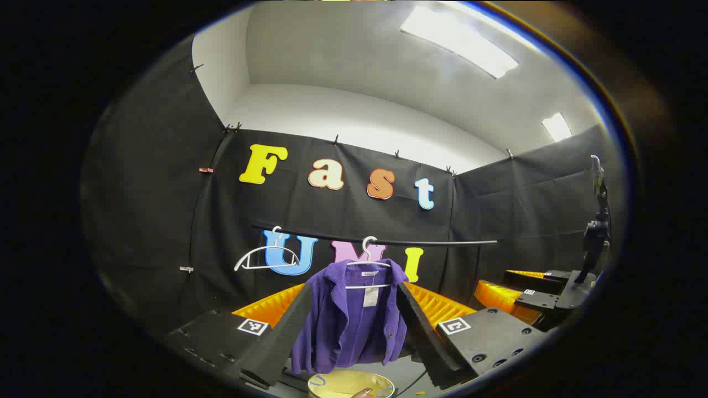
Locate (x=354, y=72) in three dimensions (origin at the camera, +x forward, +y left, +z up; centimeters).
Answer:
(169.2, -1.2, 189.3)

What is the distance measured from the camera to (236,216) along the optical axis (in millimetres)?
926

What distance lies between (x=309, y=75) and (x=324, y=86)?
1.026ft

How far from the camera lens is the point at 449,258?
109.1 cm

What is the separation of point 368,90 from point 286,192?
2.012 meters

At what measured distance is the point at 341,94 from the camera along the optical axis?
1.987m

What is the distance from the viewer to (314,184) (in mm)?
1112

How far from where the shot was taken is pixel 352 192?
3.794 ft

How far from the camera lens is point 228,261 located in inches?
32.66

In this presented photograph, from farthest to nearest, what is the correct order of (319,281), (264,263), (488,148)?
(488,148), (264,263), (319,281)

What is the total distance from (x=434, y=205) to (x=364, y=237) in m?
0.618

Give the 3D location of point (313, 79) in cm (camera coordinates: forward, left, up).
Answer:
(185.1, 56.3, 193.3)

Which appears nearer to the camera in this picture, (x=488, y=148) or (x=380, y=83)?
(x=380, y=83)

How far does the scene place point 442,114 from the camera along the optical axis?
2.069 metres

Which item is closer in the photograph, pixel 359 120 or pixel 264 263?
pixel 264 263

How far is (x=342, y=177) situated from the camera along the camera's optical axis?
1174mm

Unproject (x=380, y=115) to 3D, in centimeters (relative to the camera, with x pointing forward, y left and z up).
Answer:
(196.0, -33.8, 123.4)

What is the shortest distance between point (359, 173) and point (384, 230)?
0.477 meters

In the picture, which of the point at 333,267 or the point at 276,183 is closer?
the point at 333,267

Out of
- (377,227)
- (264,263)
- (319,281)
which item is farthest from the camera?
(377,227)

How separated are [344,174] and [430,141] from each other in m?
1.421

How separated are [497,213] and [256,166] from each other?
163.0 centimetres

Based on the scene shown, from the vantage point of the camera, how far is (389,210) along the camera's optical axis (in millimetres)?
1173
